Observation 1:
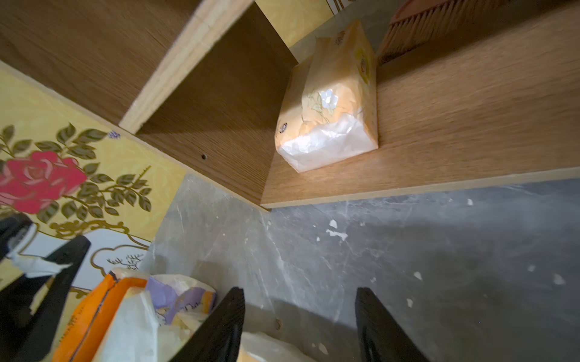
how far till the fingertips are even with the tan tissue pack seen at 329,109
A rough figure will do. approx. 11 centimetres
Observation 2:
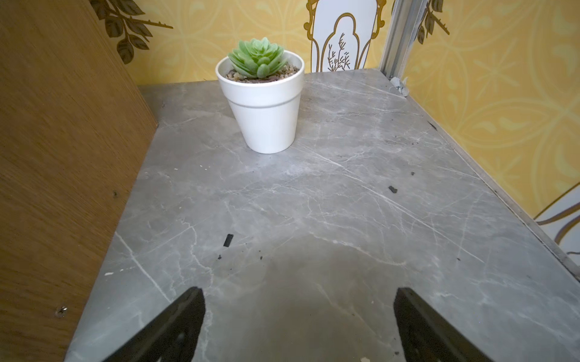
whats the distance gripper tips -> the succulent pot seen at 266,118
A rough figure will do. approx. 17 centimetres
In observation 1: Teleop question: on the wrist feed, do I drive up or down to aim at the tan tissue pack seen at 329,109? up
